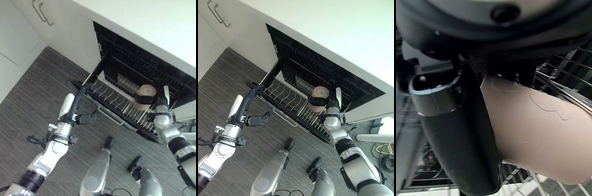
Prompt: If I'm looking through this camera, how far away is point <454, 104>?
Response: 5.1 centimetres

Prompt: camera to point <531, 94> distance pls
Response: 9.0 centimetres

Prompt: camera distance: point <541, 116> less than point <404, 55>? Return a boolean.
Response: False

